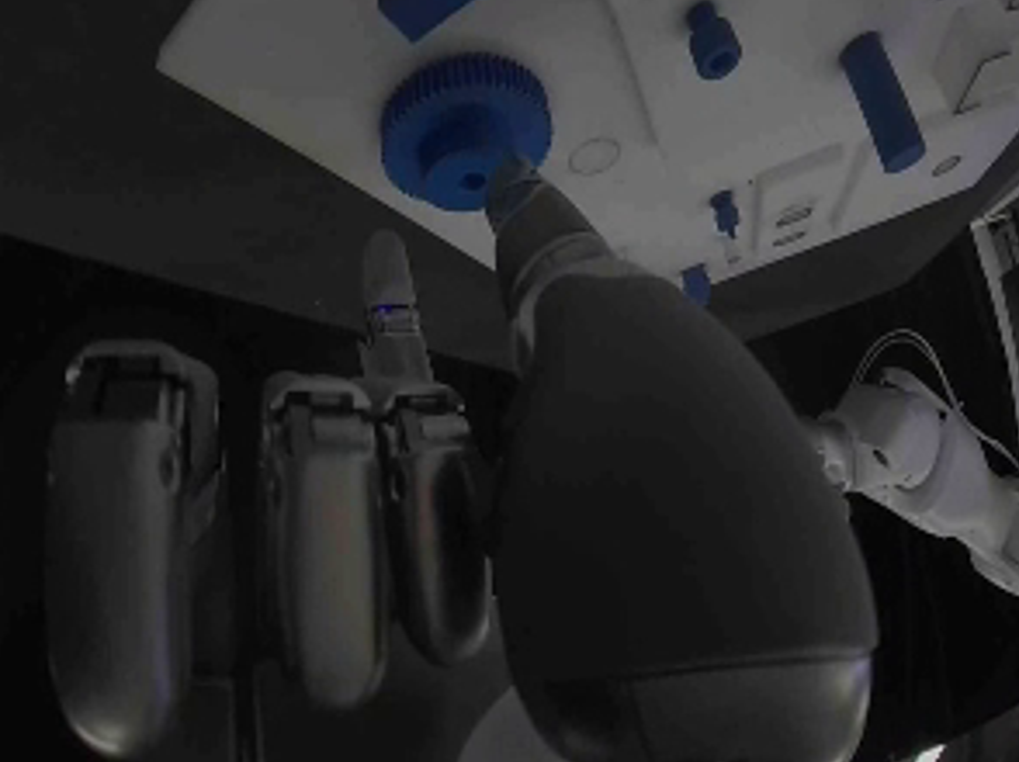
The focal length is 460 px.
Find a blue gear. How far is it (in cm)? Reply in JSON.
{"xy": [452, 122], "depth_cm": 13.9}
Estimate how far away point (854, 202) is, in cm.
25.0
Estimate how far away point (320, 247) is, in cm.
22.9
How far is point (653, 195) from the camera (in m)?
0.229
